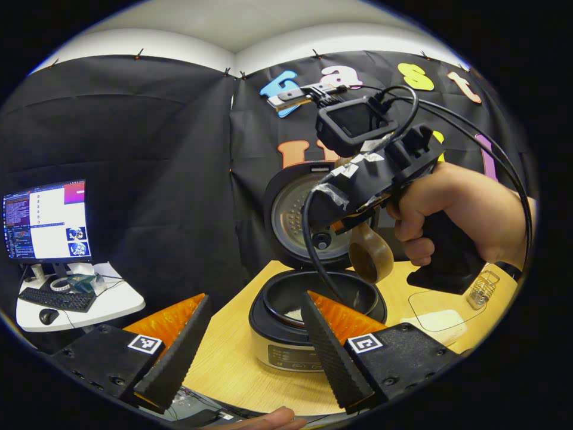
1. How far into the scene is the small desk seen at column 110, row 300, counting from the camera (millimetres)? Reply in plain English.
Roughly 265 mm.
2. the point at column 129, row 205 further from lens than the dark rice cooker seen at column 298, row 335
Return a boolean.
True
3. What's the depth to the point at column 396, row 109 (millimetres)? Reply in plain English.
Roughly 597 mm.
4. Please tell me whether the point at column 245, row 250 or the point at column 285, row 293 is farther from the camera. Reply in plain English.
The point at column 245, row 250 is deeper.
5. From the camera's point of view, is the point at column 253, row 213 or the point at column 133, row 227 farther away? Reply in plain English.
The point at column 253, row 213 is the more distant one.
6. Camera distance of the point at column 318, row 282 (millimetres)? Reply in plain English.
It's about 355 mm away.
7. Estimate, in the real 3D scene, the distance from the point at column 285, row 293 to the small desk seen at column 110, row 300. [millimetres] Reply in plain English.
My estimate is 436 mm.
